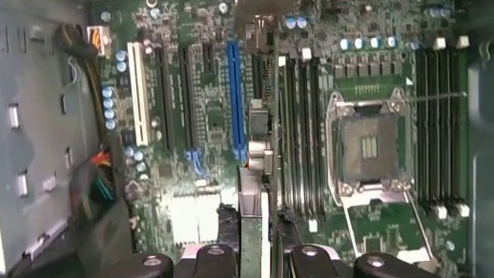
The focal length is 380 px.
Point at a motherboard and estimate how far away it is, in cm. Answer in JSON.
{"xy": [360, 71], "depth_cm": 32.1}
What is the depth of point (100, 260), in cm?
24.9
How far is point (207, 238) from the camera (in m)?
0.34
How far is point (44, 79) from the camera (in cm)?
24.4
